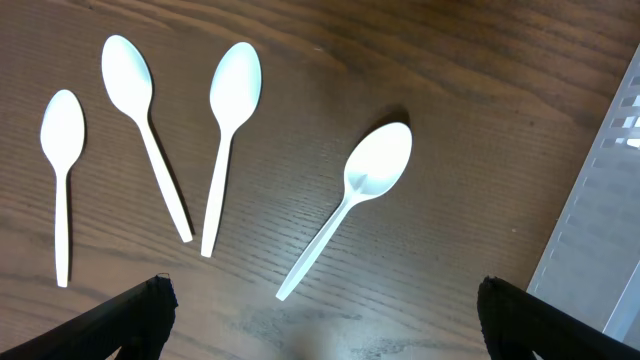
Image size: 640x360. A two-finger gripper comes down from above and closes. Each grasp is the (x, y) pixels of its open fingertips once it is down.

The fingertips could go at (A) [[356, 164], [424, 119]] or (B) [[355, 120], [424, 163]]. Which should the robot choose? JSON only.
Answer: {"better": "B", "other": "finger_hits_object"}

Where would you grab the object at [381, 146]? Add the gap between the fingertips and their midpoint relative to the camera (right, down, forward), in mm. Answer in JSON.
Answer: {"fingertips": [[338, 146], [410, 183]], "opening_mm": 59, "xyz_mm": [38, -11, 237]}

